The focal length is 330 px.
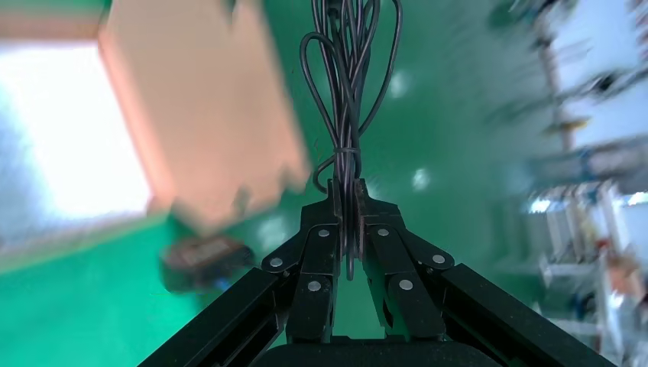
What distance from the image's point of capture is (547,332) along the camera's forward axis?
2.89 inches

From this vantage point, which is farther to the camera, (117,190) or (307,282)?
(117,190)

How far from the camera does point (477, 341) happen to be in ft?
0.28

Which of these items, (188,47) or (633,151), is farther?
(633,151)

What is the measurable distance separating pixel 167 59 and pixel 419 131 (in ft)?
2.84

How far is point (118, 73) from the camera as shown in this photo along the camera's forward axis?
0.41 m

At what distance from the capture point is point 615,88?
289.6cm

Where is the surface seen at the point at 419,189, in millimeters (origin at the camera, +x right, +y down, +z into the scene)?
(295, 6, 1049)

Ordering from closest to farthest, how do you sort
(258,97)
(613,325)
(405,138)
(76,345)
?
(76,345)
(258,97)
(405,138)
(613,325)

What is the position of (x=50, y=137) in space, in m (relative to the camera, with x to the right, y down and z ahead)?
(-0.321, -0.058, 0.385)

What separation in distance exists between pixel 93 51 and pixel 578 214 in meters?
3.26

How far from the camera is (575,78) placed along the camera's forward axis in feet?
10.00

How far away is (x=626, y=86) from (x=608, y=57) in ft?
0.98

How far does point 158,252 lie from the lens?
0.44 metres

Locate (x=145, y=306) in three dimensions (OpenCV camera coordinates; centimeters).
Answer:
(-22.9, 15.2, 42.0)

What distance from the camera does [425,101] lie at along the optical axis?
122.3 centimetres

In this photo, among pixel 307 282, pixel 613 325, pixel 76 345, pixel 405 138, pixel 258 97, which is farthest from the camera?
pixel 613 325

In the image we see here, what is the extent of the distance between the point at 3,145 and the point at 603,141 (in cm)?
387.5

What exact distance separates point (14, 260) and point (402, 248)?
422mm

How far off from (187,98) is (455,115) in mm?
1236

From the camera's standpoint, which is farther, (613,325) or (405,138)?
(613,325)

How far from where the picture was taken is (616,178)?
2932mm

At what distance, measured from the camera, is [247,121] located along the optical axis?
1.725 feet
